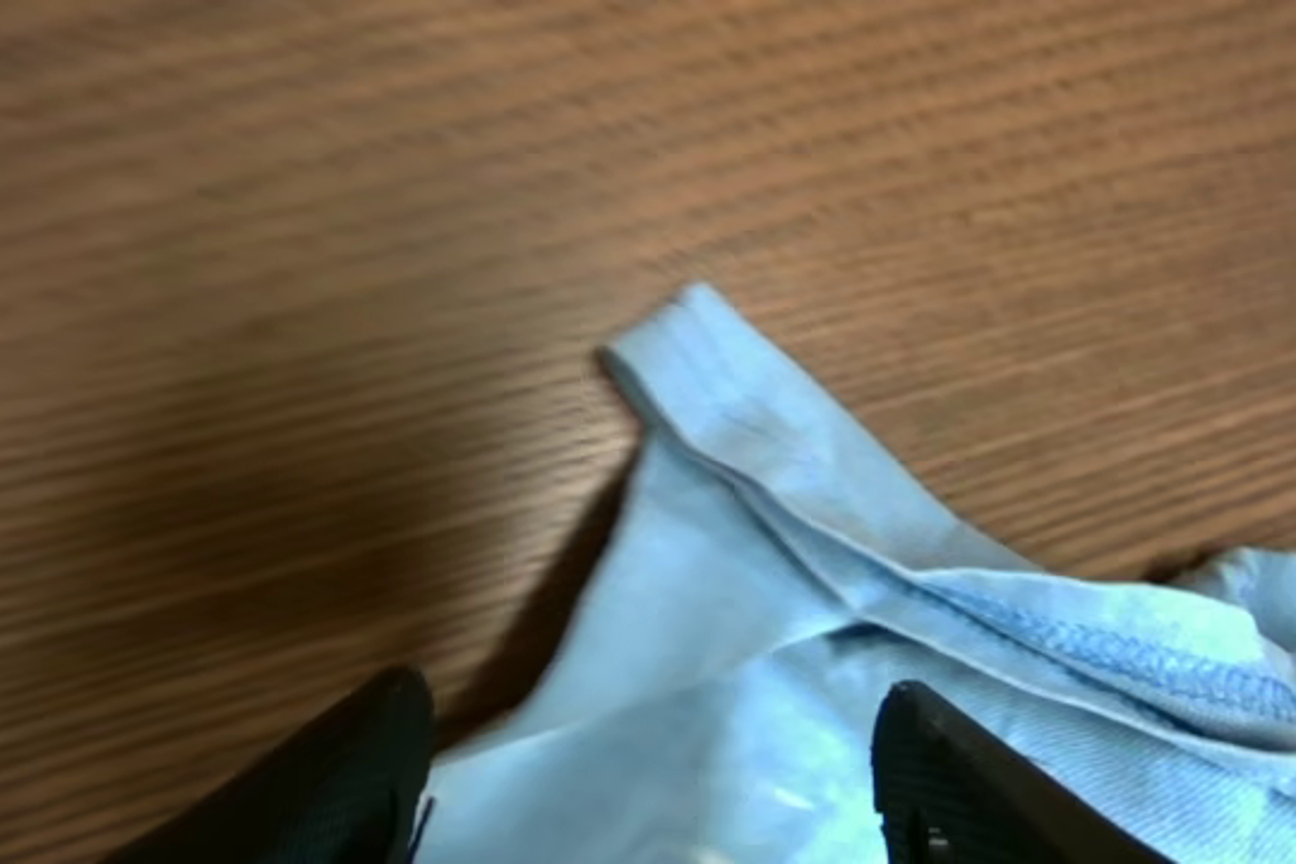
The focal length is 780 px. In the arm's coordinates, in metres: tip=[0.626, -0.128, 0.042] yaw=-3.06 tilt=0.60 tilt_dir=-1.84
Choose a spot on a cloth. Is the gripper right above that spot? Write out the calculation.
Cloth: at (1210, 699)
Going straight down, the gripper lands at: (599, 652)
Offset right in the picture: about 0.126 m
Offset up in the picture: about -0.013 m
Picture right, in the arm's axes = (cos(yaw), sin(yaw)) = (cos(-3.06), sin(-3.06)) = (-0.997, -0.082)
Picture up, in the arm's axes = (-sin(yaw), cos(yaw)) = (0.082, -0.997)
Move = offset right * picture right + offset up * picture up = 0.126 * (-0.997, -0.082) + (-0.013) * (0.082, -0.997) = (-0.127, 0.003) m
Target = tip + move = (0.626, -0.128) + (-0.127, 0.003) = (0.499, -0.125) m
Length of the move = sqrt((-0.127)^2 + 0.003^2) = 0.127 m
Lined up (within 0.02 m)? 0.127 >= 0.02, so no
